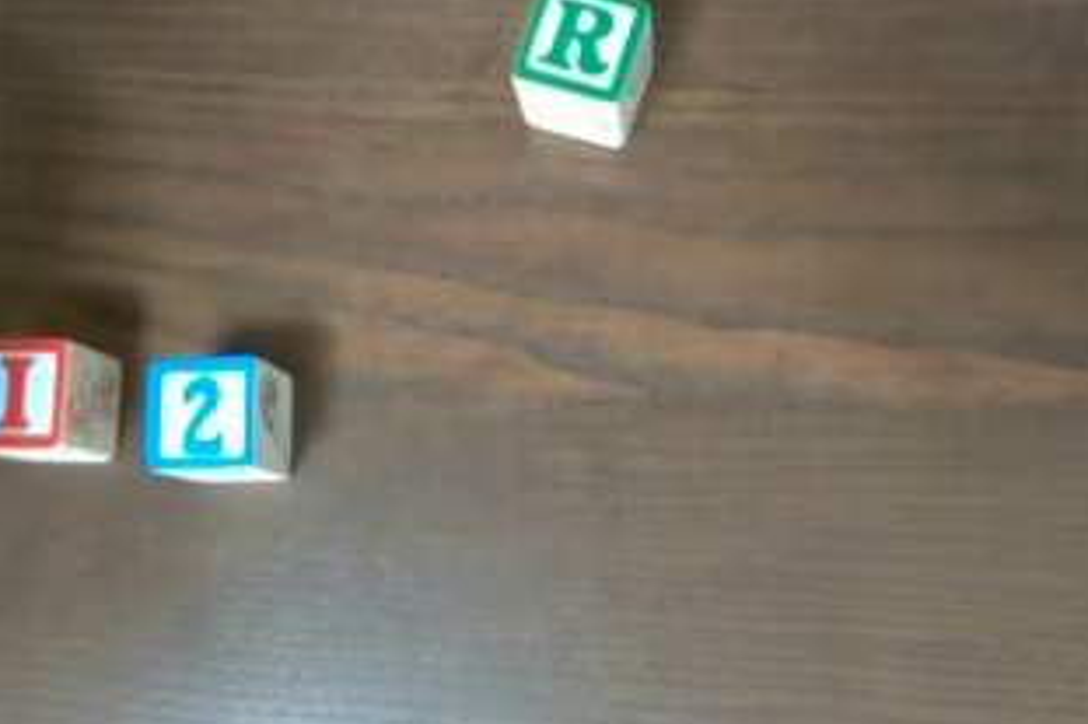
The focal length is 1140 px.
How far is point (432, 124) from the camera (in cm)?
32.7
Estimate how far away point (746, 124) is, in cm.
31.6
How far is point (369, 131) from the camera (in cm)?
32.9
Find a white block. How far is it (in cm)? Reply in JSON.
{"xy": [222, 396], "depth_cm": 29.3}
